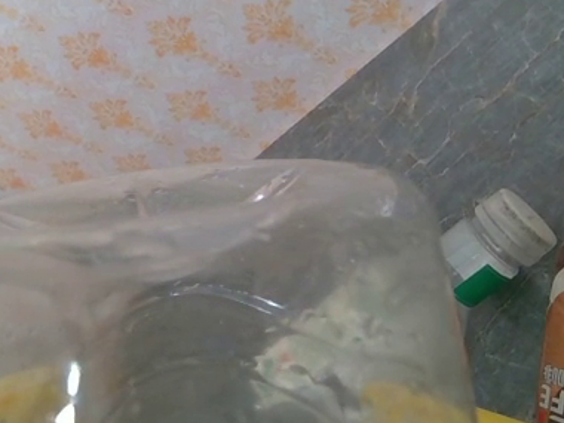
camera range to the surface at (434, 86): 18 inches
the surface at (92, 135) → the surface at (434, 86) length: 16 inches
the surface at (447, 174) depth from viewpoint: 16 inches
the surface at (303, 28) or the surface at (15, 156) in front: the surface at (303, 28)
